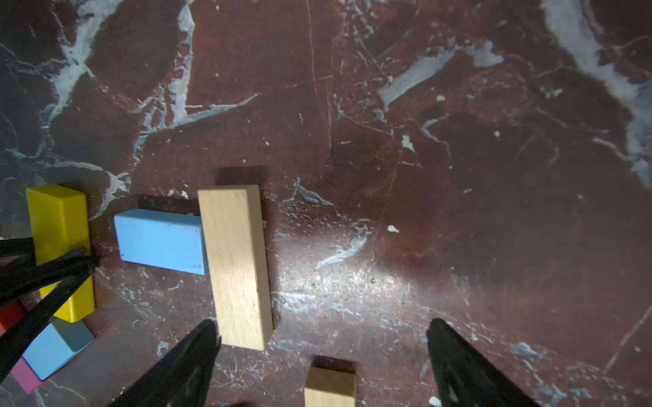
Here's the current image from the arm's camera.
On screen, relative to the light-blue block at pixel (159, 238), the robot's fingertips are lower.
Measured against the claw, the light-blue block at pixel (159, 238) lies left.
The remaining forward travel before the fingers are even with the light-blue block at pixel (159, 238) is 4.6 cm.
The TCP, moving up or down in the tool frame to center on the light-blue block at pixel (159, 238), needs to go 1.0 cm up.
